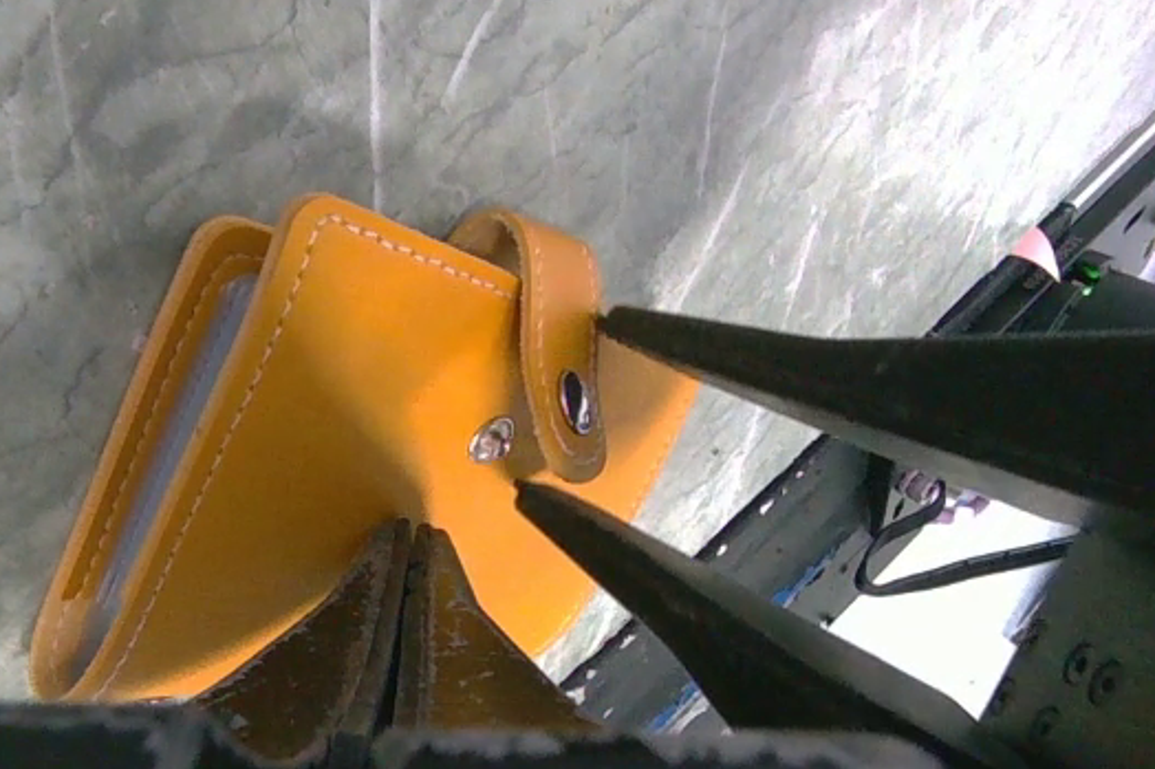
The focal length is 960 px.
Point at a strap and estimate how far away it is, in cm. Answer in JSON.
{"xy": [512, 239], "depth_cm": 14.1}
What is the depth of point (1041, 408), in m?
0.098
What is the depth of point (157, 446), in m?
0.124
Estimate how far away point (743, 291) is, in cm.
21.7
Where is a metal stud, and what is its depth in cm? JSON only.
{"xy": [492, 441], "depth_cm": 14.9}
